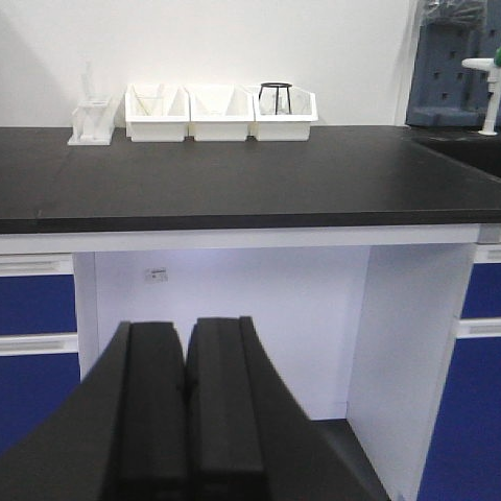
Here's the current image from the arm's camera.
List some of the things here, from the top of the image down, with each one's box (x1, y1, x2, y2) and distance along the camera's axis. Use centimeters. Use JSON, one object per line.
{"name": "white plastic bin", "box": [187, 85, 254, 141], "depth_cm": 144.8}
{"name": "white plastic bin", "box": [125, 85, 190, 142], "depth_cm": 129.8}
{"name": "white plastic bin", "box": [246, 86, 318, 141], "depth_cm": 125.9}
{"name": "white plastic holder", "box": [68, 98, 118, 145], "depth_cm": 122.8}

